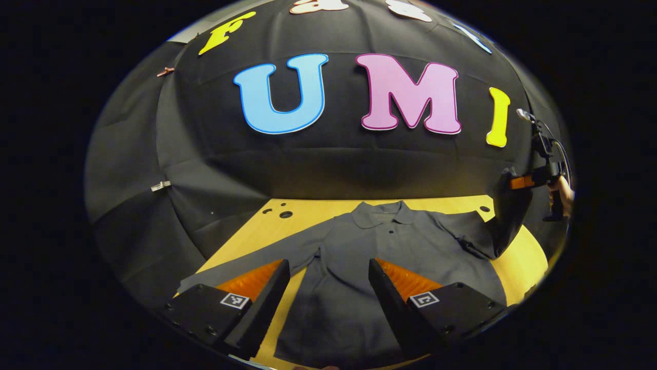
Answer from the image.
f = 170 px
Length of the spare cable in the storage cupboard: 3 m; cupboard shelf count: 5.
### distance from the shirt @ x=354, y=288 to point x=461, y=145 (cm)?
62.6 cm.

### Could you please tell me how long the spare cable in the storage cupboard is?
The spare cable in the storage cupboard is 3 m long.

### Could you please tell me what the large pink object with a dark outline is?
It is a cut-out letter M.

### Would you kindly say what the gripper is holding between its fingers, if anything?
Nothing

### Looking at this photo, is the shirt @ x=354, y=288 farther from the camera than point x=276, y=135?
No.

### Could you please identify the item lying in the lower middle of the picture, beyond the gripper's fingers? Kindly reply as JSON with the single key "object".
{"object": "shirt"}

